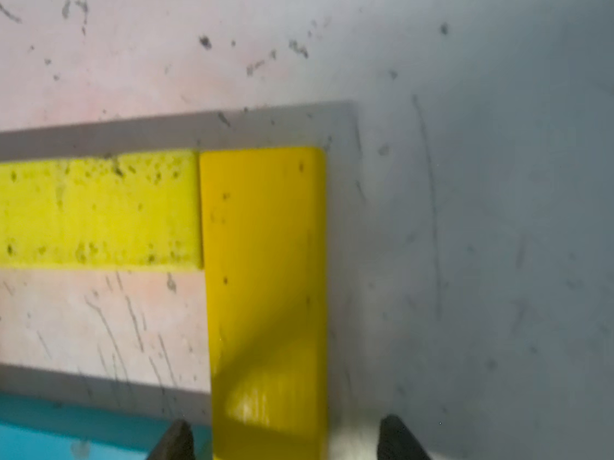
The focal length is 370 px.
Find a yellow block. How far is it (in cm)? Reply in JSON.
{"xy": [263, 309], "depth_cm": 9.4}
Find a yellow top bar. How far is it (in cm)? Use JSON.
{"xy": [68, 212], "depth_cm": 10.5}
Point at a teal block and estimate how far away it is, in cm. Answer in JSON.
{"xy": [64, 451], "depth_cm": 11.5}
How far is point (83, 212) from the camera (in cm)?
10.4
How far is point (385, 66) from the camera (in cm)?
9.4
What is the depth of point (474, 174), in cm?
9.1
